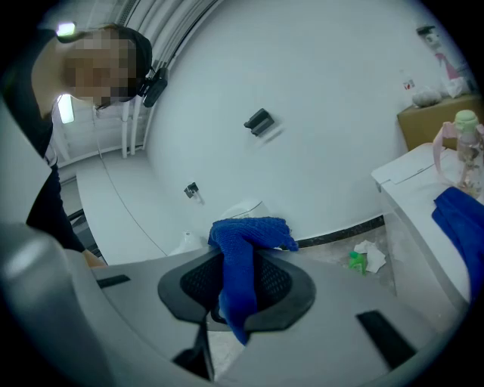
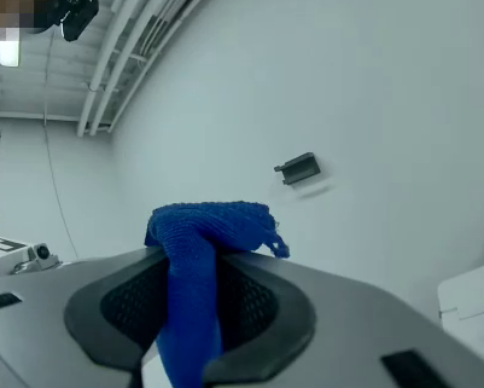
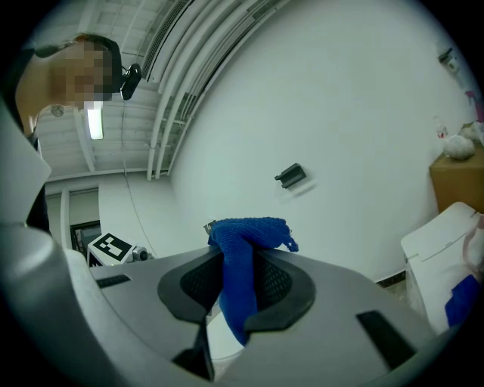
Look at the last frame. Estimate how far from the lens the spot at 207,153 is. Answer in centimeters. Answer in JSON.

{"estimate_cm": 136.1}

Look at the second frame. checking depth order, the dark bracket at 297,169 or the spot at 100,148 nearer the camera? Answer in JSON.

{"estimate": "dark bracket at 297,169"}

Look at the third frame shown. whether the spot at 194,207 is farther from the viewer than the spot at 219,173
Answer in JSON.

{"estimate": true}

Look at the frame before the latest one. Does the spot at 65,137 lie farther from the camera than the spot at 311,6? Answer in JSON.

{"estimate": true}

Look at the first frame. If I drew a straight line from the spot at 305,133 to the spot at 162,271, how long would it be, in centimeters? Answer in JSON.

{"estimate_cm": 84.2}

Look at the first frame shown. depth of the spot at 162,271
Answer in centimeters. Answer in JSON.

{"estimate_cm": 5.7}

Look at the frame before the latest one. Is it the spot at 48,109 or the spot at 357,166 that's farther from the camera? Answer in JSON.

{"estimate": "spot at 48,109"}

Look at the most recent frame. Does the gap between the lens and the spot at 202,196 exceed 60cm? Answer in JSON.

{"estimate": true}

